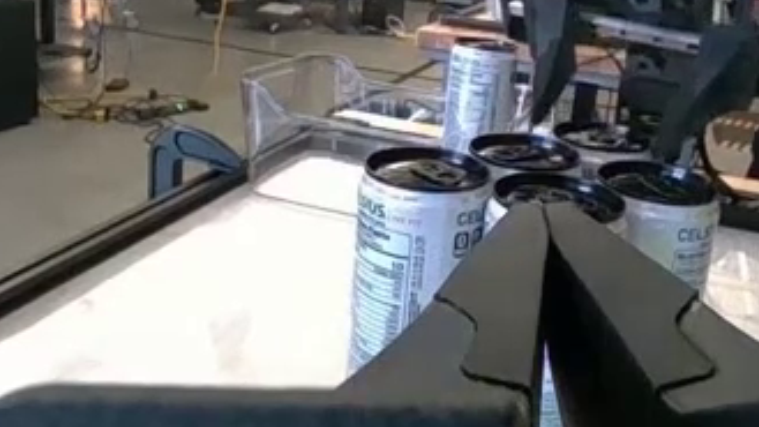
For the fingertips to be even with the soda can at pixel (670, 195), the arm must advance 20cm.
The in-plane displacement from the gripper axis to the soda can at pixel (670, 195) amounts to 7cm right and 9cm down.
